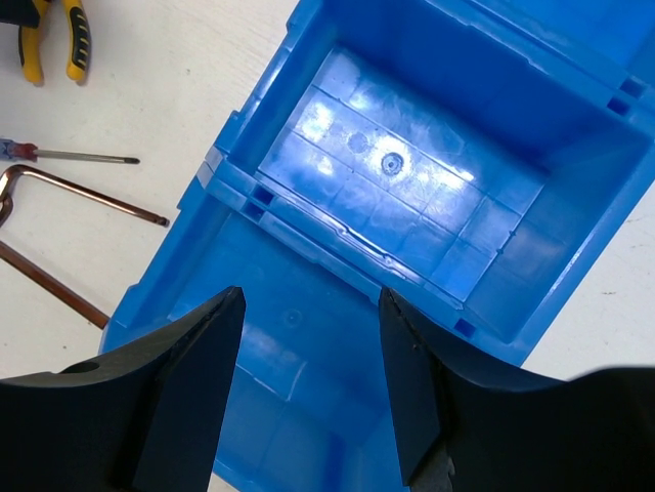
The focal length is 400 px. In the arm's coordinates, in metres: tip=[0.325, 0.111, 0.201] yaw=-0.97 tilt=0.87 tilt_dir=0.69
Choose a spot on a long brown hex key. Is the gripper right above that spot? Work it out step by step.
Long brown hex key: at (10, 176)
Where the gripper would land: (331, 279)
Offset right in the image ≈ -0.302 m
Offset up in the image ≈ 0.077 m
Image right, in the arm's axes = (cos(yaw), sin(yaw)) = (cos(-0.97), sin(-0.97)) = (0.565, -0.825)
Image up, in the arm's axes = (-sin(yaw), cos(yaw)) = (0.825, 0.565)
Move = offset right · image right + offset up · image up = -0.302 · (0.565, -0.825) + 0.077 · (0.825, 0.565) = (-0.107, 0.293) m
New position = tip + move = (0.325, 0.111) + (-0.107, 0.293) = (0.218, 0.404) m
Length of the move = √((-0.107)² + 0.293²) = 0.312 m
Lined up (within 0.02 m)? 0.312 ≥ 0.02, so no
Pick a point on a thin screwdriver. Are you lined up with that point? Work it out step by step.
Thin screwdriver: at (12, 151)
Where the gripper would land: (331, 279)
Offset right in the image ≈ -0.296 m
Offset up in the image ≈ 0.099 m
Image right, in the arm's axes = (cos(yaw), sin(yaw)) = (cos(-0.97), sin(-0.97)) = (0.565, -0.825)
Image up, in the arm's axes = (-sin(yaw), cos(yaw)) = (0.825, 0.565)
Move = offset right · image right + offset up · image up = -0.296 · (0.565, -0.825) + 0.099 · (0.825, 0.565) = (-0.086, 0.300) m
New position = tip + move = (0.325, 0.111) + (-0.086, 0.300) = (0.239, 0.411) m
Length of the move = √((-0.086)² + 0.300²) = 0.312 m
Lined up (within 0.02 m)? 0.312 ≥ 0.02, so no
